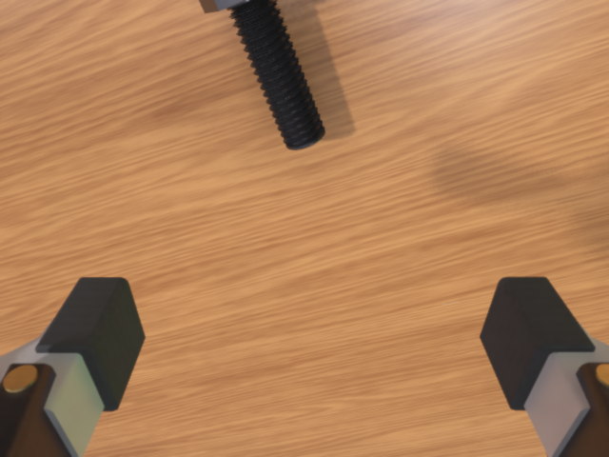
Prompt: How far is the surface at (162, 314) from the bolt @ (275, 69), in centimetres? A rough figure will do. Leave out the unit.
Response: 18

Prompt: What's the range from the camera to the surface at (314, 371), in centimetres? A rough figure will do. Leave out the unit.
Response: 32

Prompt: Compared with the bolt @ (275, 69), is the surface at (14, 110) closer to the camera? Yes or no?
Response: no

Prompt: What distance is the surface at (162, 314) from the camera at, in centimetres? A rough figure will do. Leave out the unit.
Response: 28

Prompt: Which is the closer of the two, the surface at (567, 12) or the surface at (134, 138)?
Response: surface at (567, 12)

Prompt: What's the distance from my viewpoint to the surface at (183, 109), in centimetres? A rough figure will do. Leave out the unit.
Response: 20

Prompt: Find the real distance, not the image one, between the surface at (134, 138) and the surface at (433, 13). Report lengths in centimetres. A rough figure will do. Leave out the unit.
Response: 15

